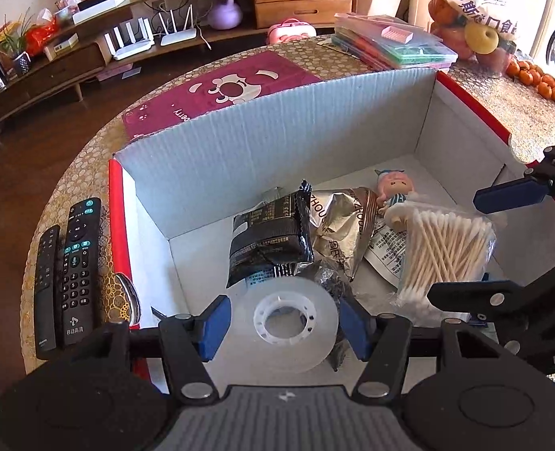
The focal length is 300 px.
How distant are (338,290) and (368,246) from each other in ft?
0.206

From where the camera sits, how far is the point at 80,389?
0.050 m

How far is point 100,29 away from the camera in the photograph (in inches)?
46.42

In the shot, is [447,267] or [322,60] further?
[322,60]

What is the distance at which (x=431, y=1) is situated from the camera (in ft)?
1.314

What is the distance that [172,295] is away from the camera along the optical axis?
203 millimetres

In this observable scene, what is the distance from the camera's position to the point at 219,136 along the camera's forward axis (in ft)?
0.673

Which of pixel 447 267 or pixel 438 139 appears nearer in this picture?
pixel 447 267

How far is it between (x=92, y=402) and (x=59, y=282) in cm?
25.6

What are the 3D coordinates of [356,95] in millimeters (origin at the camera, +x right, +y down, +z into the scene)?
(62, -103, 217)

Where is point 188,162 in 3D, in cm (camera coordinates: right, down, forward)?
(-6.5, -4.6, 21.1)

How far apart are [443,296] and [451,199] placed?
170mm

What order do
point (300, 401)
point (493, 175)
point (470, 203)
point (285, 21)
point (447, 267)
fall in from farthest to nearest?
1. point (285, 21)
2. point (470, 203)
3. point (493, 175)
4. point (447, 267)
5. point (300, 401)

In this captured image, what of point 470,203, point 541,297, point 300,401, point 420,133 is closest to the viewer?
point 300,401

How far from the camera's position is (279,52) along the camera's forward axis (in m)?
0.464

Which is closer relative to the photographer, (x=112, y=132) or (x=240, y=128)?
(x=240, y=128)

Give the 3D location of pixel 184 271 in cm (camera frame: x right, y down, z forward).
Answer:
(-7.9, 3.9, 24.6)

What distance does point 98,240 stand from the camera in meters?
0.266

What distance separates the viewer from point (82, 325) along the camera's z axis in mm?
206

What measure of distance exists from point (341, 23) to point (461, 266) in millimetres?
452

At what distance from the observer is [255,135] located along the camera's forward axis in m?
0.216

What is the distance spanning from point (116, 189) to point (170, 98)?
10.32 inches

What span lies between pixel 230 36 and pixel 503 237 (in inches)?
60.54
